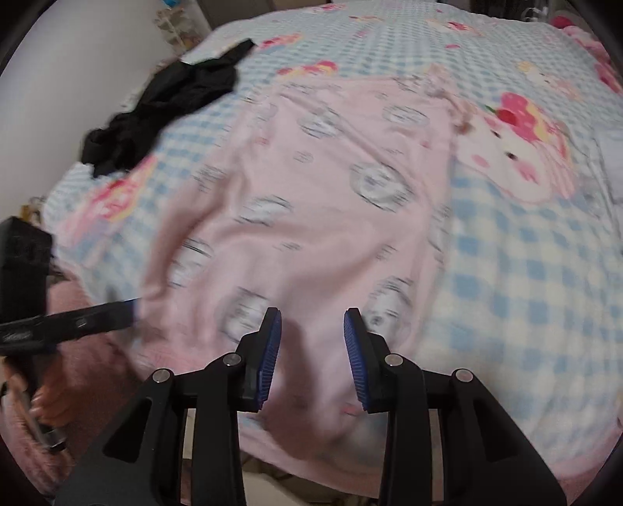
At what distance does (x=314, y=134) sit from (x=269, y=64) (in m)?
0.31

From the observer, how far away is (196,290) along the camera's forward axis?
16.2 cm

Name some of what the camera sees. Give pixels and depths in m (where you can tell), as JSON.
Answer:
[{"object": "fluffy pink sleeve", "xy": [86, 374]}, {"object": "pink garment", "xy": [312, 187], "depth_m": 0.183}, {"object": "black garment", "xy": [171, 101], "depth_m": 0.324}, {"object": "blue-checked bed cover", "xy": [526, 273]}]

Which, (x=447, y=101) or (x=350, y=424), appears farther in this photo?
(x=447, y=101)

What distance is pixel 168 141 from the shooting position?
286 mm

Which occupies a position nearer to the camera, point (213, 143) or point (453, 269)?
point (453, 269)

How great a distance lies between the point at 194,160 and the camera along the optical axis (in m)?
0.25

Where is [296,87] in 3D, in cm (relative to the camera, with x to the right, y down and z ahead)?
(-1.7, -21.8, 26.0)

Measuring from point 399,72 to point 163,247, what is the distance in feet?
1.21

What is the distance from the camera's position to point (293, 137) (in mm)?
216

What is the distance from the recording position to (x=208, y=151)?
25.2cm

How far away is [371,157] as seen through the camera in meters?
0.18

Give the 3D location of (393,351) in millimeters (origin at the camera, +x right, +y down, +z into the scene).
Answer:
(45, 53, 116)

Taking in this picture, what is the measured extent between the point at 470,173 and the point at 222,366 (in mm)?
200

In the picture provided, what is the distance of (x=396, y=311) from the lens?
0.12 m

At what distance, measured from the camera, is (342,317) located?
133mm

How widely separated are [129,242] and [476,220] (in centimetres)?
32.9

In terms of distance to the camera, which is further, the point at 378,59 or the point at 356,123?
the point at 378,59
